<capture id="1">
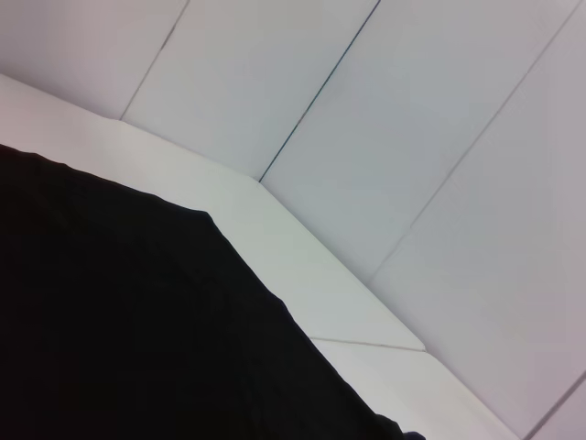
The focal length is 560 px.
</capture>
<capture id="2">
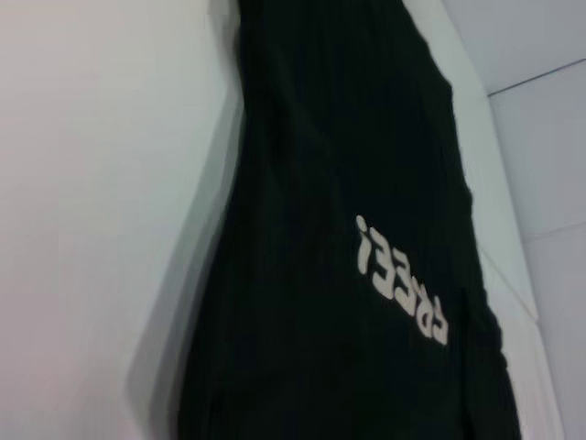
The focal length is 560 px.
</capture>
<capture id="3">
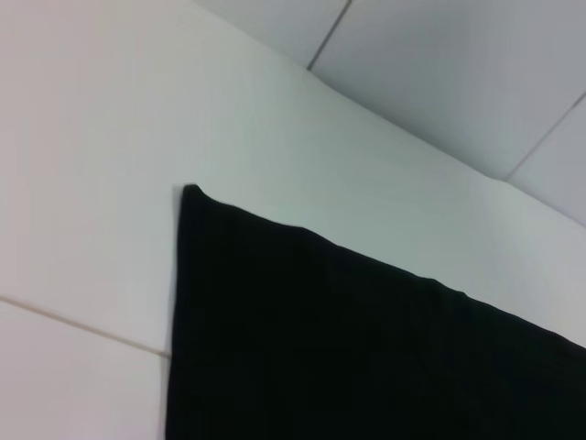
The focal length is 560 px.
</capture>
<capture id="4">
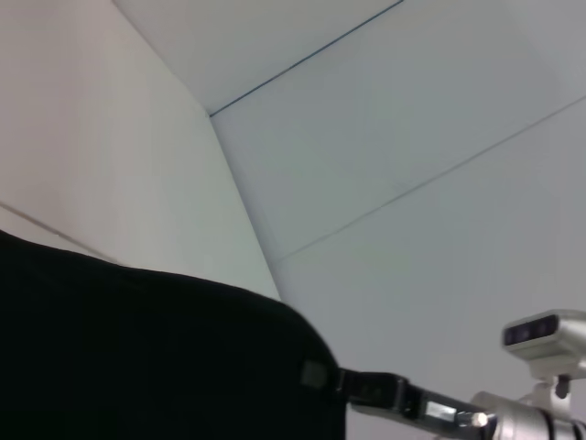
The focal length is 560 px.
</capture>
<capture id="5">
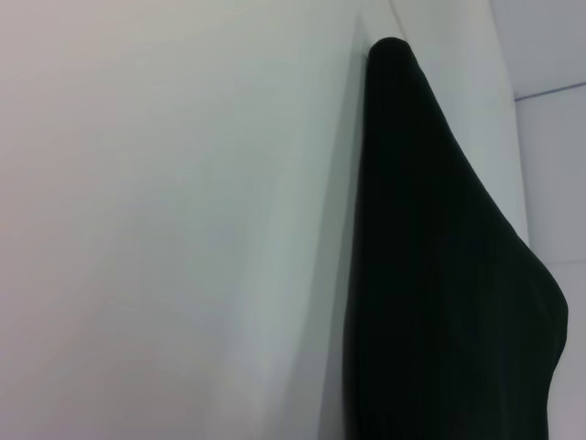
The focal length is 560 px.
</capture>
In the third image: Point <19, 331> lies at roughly 27.1 cm from the camera.
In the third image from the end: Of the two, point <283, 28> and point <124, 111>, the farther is point <283, 28>.
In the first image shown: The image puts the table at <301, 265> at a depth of 94.3 cm.
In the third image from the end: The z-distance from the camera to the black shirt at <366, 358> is 38.6 cm.
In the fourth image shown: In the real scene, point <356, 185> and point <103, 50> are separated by 48.3 cm, point to point.
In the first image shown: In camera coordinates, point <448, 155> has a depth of 103.3 cm.
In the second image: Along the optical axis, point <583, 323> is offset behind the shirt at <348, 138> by 53.2 cm.
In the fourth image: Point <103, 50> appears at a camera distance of 76.2 cm.
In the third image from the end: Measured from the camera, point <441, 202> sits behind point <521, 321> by 14.6 cm.
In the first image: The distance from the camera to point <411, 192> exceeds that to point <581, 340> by 22.3 cm.
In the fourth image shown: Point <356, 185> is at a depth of 102.0 cm.
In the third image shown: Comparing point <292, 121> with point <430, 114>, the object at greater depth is point <430, 114>.
